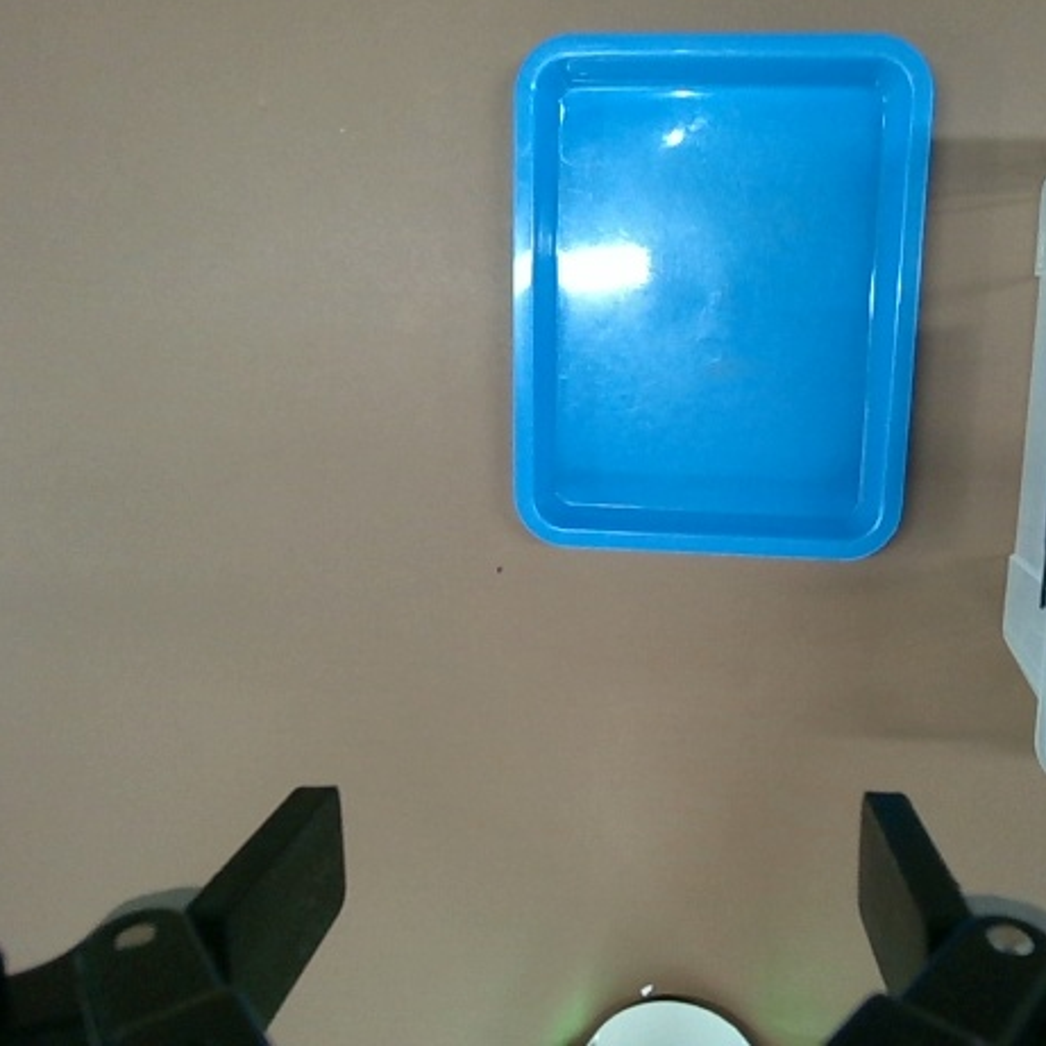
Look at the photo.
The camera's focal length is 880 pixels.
Could you tell me the width of the blue tray?

Approx. 26.5cm.

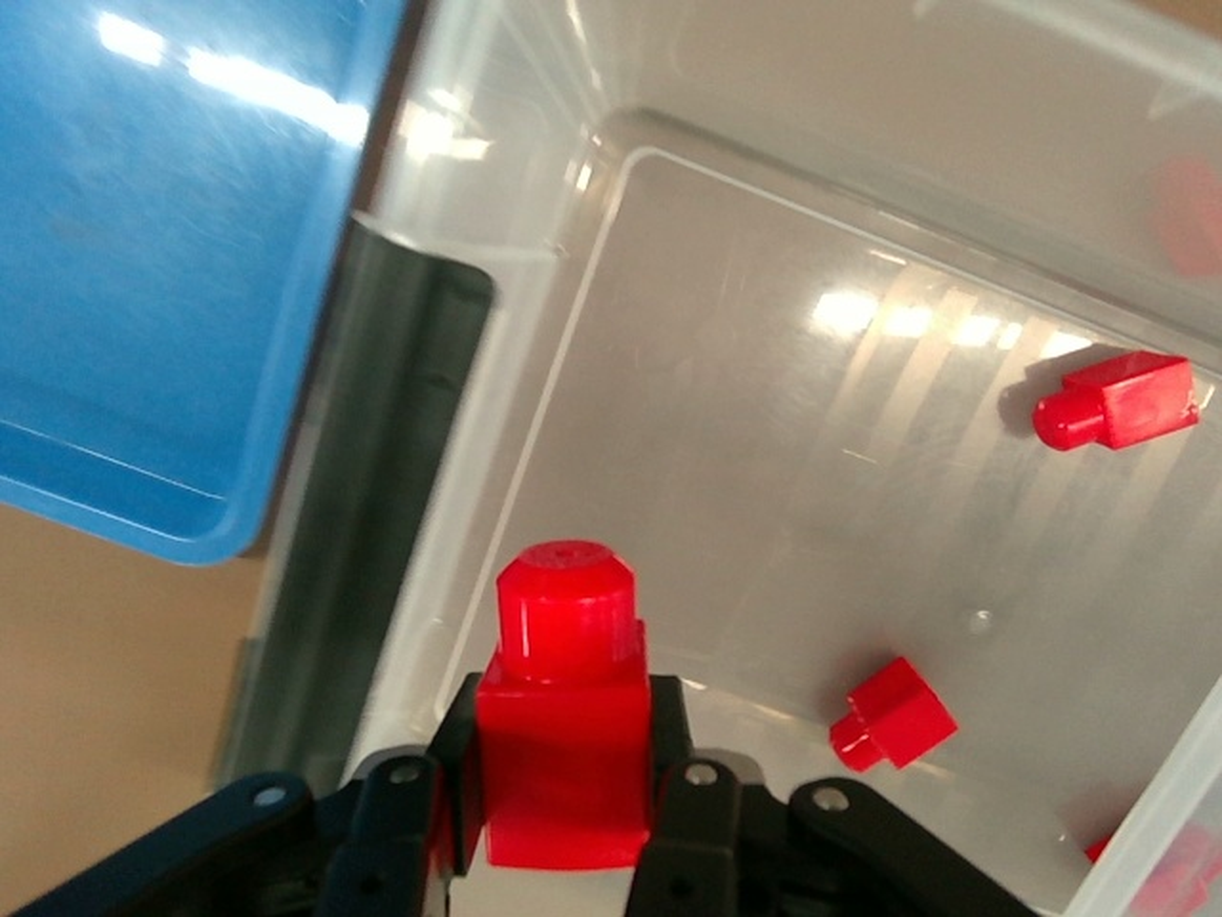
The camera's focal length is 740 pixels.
Could you tell me the width of the small bright red plastic block seen at (562, 702)?

Approx. 3.1cm.

